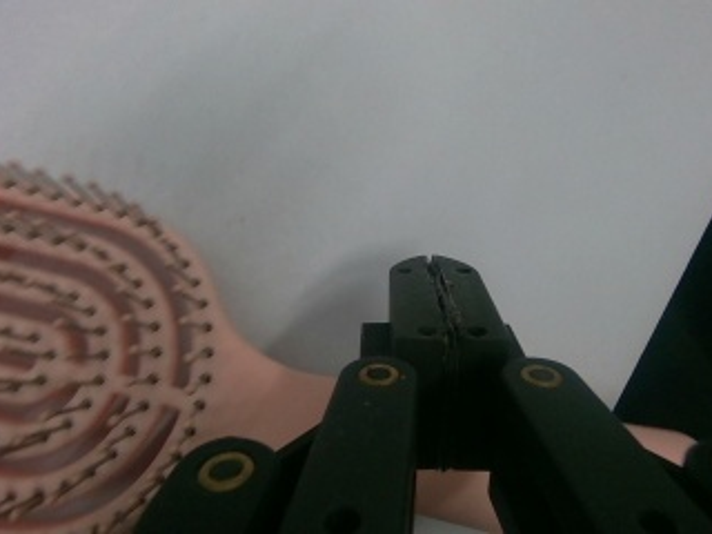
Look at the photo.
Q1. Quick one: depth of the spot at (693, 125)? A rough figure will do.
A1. Seen from the camera, the spot at (693, 125) lies at a depth of 0.14 metres.

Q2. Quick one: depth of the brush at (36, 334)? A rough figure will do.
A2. Seen from the camera, the brush at (36, 334) lies at a depth of 0.09 metres.

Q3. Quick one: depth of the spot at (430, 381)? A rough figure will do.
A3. Seen from the camera, the spot at (430, 381) lies at a depth of 0.08 metres.

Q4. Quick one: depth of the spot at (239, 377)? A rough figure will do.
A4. Seen from the camera, the spot at (239, 377) lies at a depth of 0.10 metres.

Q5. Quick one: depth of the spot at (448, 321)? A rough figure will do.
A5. Seen from the camera, the spot at (448, 321) lies at a depth of 0.08 metres.

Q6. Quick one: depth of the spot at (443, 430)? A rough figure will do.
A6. Seen from the camera, the spot at (443, 430) lies at a depth of 0.08 metres.

